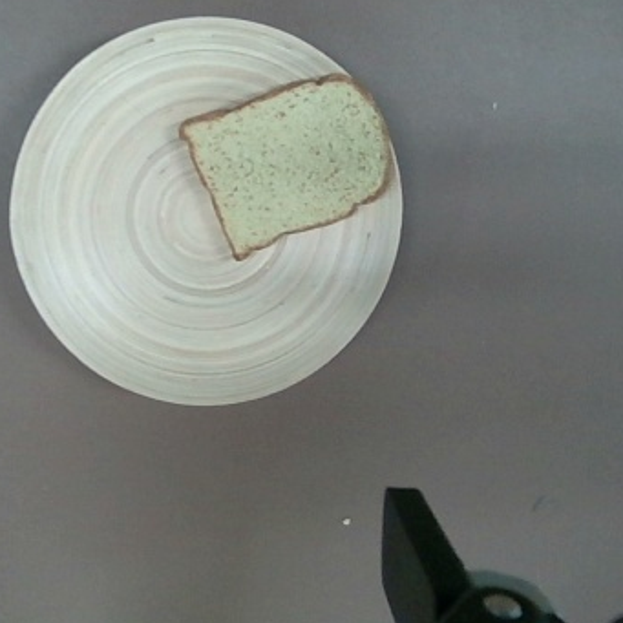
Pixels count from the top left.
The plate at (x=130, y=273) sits 42.0 cm from the gripper's fingertips.
